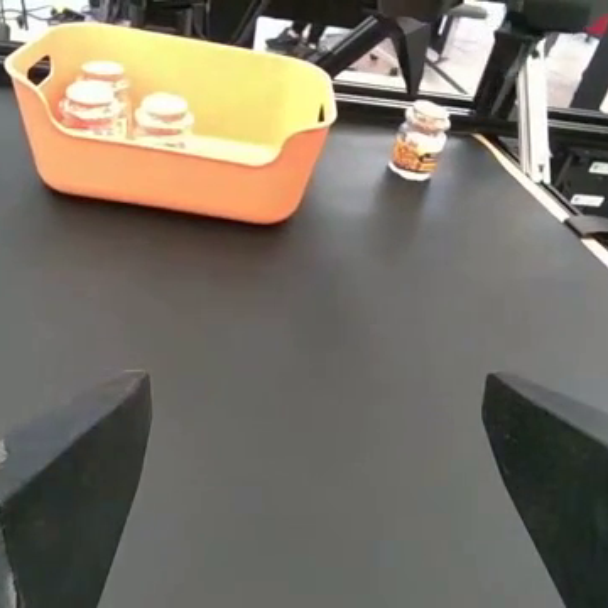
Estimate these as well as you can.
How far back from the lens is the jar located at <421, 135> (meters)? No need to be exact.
0.46 meters

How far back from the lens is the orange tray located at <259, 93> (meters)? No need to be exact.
0.45 meters

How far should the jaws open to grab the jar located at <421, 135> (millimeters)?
39 millimeters

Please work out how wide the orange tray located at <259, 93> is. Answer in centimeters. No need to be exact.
19 centimeters

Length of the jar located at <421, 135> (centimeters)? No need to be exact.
6 centimeters

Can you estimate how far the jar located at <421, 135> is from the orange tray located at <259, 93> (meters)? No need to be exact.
0.14 meters

